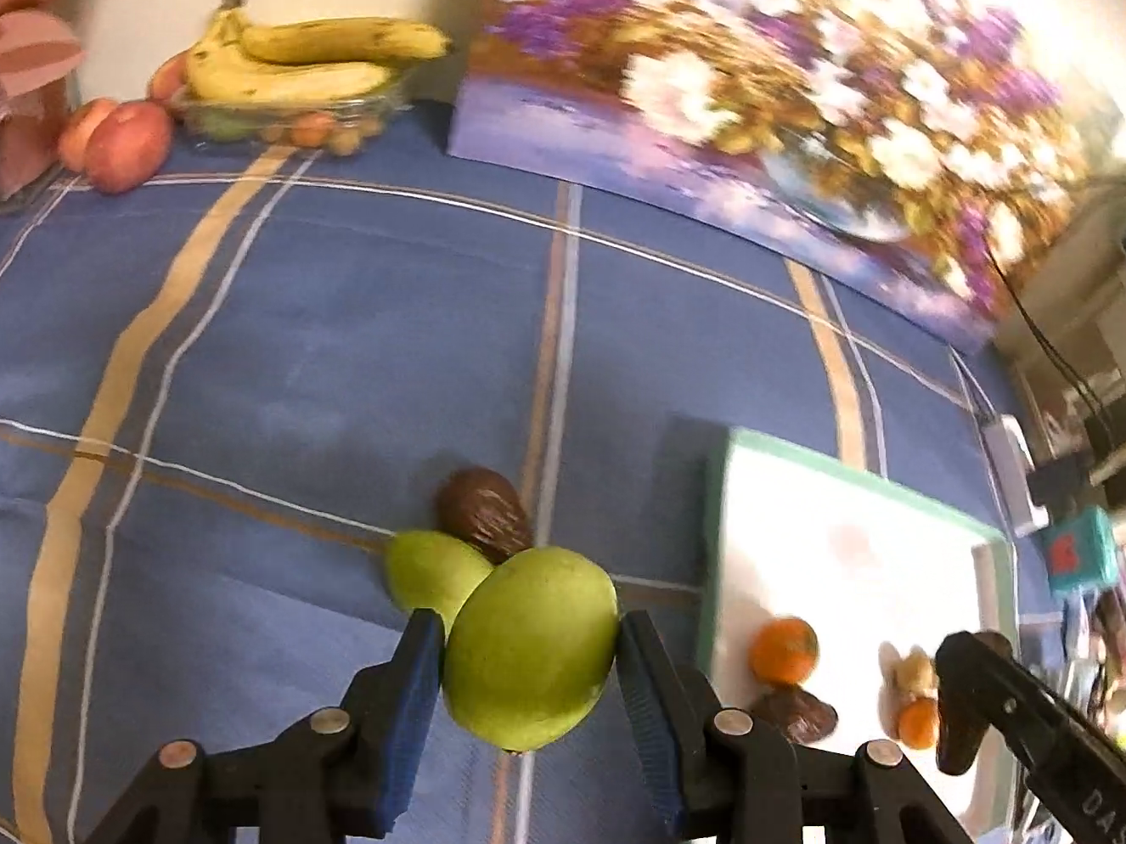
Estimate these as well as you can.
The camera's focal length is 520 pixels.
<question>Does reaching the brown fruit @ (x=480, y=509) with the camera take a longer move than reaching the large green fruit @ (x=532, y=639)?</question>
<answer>Yes</answer>
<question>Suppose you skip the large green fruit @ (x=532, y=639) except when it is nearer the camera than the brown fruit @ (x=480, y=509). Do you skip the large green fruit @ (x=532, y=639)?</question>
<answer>No</answer>
